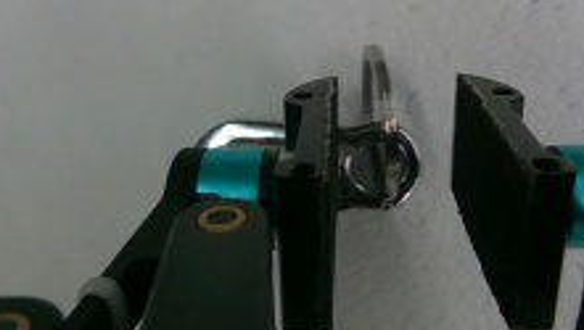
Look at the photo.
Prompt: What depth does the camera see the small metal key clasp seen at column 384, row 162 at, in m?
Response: 0.099 metres

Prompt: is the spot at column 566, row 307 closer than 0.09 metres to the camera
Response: No

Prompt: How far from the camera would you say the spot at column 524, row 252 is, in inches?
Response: 2.9 inches

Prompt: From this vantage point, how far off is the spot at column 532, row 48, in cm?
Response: 12.3 centimetres

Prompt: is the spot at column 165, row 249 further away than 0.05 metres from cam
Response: Yes

